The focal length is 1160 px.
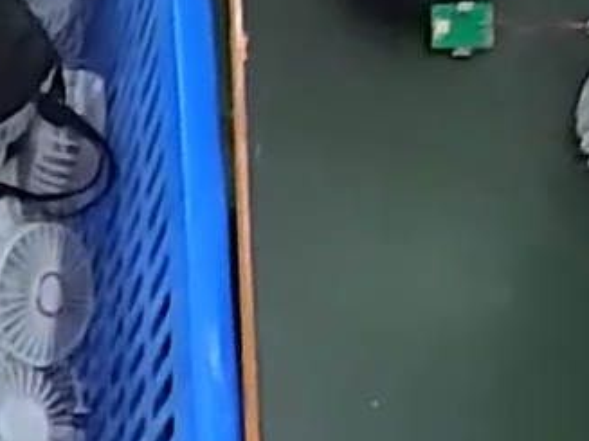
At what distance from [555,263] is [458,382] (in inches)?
2.61

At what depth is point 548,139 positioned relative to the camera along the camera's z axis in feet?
1.734

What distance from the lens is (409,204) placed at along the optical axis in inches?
21.03

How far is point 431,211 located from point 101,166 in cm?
23.4

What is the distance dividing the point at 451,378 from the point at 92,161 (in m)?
0.273

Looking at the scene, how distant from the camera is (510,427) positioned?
499 millimetres

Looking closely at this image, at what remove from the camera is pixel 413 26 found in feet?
1.745

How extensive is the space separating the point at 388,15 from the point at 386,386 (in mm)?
168

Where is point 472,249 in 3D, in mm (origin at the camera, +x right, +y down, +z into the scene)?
(78, 12, 520)

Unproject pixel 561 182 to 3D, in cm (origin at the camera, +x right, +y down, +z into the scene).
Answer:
(11.7, -1.7, 52.3)

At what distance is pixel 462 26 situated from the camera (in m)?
0.530

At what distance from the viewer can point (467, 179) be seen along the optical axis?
0.527 m

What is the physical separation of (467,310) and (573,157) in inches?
3.28

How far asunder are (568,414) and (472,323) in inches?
2.12

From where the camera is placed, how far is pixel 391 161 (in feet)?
1.771

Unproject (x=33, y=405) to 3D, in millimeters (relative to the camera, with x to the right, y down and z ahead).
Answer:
(-153, 109, 671)

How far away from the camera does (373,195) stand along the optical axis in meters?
0.541

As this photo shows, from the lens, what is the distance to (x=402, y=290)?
1.727 ft
